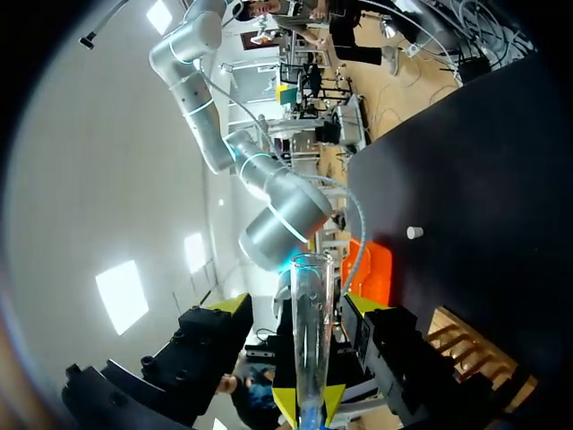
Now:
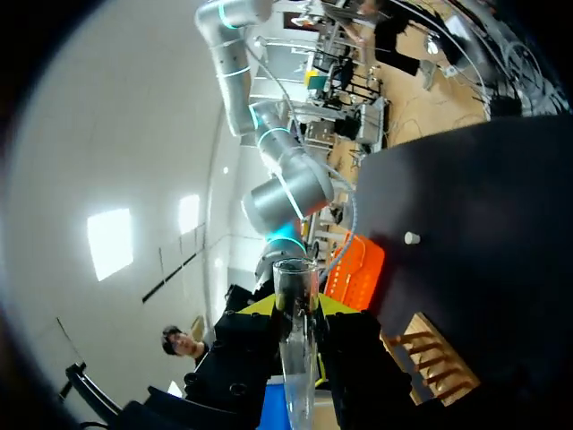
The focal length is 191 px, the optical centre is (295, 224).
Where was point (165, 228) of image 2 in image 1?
[174, 272]
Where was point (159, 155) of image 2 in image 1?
[153, 201]
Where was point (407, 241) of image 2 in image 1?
[410, 236]
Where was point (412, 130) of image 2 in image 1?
[391, 119]
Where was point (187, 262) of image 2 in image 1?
[204, 300]
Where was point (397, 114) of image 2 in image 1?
[372, 107]
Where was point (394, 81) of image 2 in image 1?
[362, 76]
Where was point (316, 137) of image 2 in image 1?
[301, 150]
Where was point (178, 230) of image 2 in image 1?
[188, 271]
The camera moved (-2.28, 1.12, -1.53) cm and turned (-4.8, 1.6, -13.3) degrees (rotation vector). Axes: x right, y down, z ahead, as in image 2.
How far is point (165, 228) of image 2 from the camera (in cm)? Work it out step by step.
Same point in image 1: (174, 272)
Lens distortion: too large to triangulate
Depth ~ 222.7 cm
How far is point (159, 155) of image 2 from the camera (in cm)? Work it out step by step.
Same point in image 1: (153, 201)
Lens distortion: too large to triangulate
Depth ~ 180.7 cm
